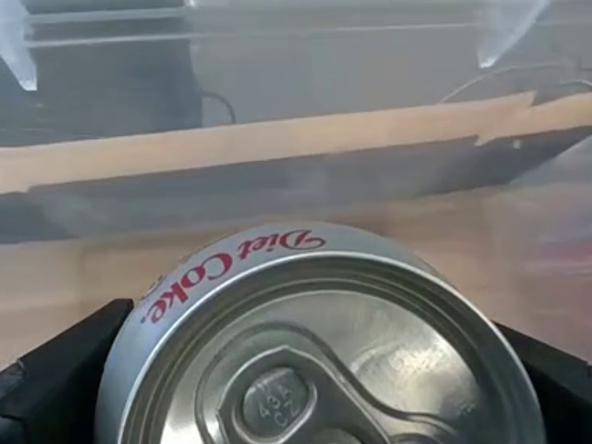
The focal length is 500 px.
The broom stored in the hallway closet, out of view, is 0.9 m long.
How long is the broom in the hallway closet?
The broom is 0.9 m long.

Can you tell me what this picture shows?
A silver Diet Coke can is seen from above between two black gripper fingers, with a clear plastic surface and a tan strip behind it.

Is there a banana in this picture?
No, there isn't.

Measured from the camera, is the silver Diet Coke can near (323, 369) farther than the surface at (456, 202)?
no

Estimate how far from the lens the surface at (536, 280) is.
It's roughly 0.229 m from the lens.

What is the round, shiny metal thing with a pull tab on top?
A soda can.

